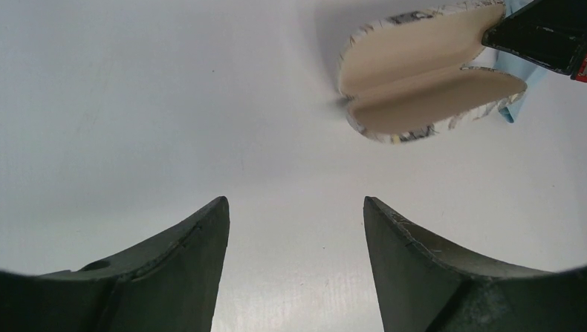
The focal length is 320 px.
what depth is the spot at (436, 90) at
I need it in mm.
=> Roughly 257 mm from the viewpoint.
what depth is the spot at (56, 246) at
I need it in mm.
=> Roughly 192 mm from the viewpoint.
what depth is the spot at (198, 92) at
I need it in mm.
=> Roughly 223 mm from the viewpoint.
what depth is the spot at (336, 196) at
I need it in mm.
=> Roughly 252 mm from the viewpoint.
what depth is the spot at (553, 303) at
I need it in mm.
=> Roughly 42 mm from the viewpoint.
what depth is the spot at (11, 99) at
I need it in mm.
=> Roughly 189 mm from the viewpoint.
